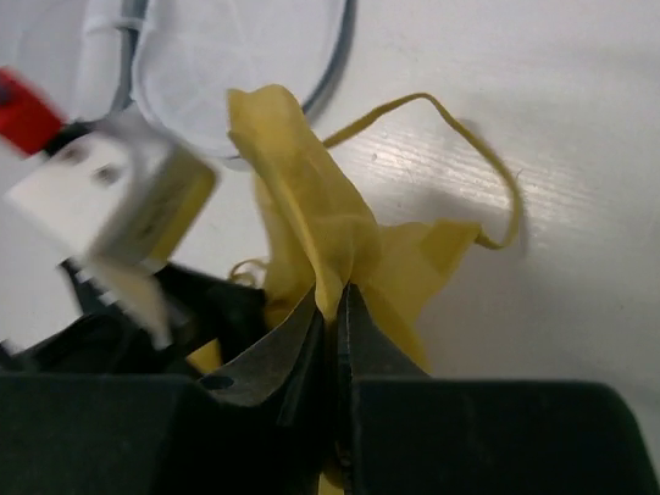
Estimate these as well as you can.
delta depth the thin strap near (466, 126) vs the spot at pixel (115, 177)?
106 mm.
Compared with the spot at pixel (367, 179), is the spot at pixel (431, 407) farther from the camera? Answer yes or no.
No.
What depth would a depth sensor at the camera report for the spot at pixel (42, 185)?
147 mm.
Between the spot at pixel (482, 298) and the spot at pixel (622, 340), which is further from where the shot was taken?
The spot at pixel (482, 298).
